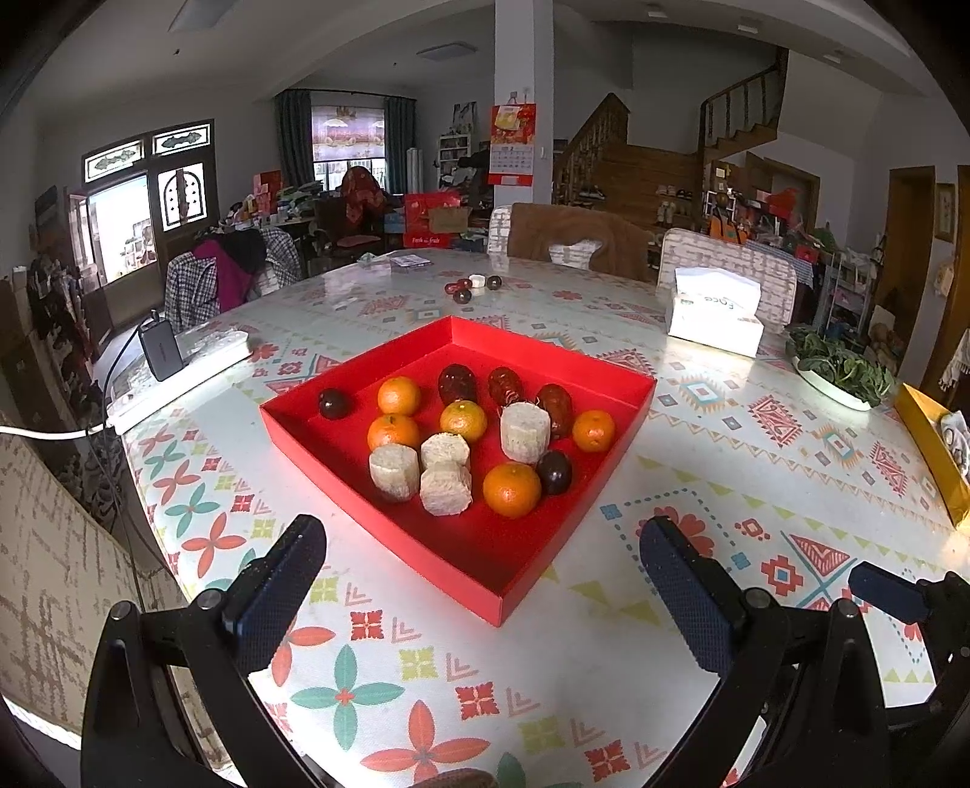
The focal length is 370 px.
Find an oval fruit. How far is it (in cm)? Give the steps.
Location: (510, 488)
Edges: (486, 503), (537, 477)
Size in the image = √((537 − 486)² + (503 − 477)²) = 57 px
Real size ≈ 3.3 cm
Depth = focal length × real size / size in the image = 370 × 3.3 / 57 = 21.4 cm
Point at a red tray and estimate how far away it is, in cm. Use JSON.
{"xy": [479, 556], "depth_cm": 19.3}
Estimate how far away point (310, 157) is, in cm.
397.6
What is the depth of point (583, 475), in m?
0.245
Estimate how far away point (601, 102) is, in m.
3.186
